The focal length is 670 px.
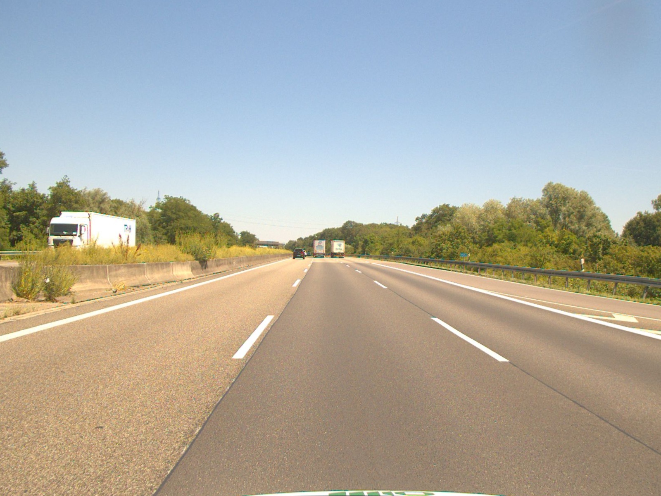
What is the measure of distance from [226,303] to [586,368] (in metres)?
11.5

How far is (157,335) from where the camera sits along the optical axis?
1158 centimetres

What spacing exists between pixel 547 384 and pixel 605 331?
6.10m

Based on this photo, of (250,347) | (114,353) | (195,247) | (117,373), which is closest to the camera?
(117,373)

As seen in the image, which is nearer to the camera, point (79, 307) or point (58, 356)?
point (58, 356)

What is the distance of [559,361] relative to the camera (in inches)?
360

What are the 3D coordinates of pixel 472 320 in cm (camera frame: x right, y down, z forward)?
(314, 153, 1467)

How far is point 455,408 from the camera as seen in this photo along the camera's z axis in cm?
635

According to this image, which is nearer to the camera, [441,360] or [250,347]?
[441,360]

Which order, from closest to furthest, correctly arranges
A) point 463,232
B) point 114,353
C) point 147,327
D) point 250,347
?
1. point 114,353
2. point 250,347
3. point 147,327
4. point 463,232

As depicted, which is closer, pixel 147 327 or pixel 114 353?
pixel 114 353

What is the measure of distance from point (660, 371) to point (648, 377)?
0.51 meters

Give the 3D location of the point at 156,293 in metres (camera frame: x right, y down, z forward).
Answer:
(-5.74, 1.43, 22.16)

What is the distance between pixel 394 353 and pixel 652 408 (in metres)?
4.03

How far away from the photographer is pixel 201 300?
1927 centimetres

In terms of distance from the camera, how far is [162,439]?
5383 millimetres

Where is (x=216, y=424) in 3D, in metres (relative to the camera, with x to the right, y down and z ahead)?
(-0.98, 1.45, 5.79)

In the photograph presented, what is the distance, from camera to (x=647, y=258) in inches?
1421

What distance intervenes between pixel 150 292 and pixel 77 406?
16543mm

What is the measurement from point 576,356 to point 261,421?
219 inches

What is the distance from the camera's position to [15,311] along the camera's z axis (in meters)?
14.2

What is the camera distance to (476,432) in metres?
5.51

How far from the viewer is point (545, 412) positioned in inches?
246
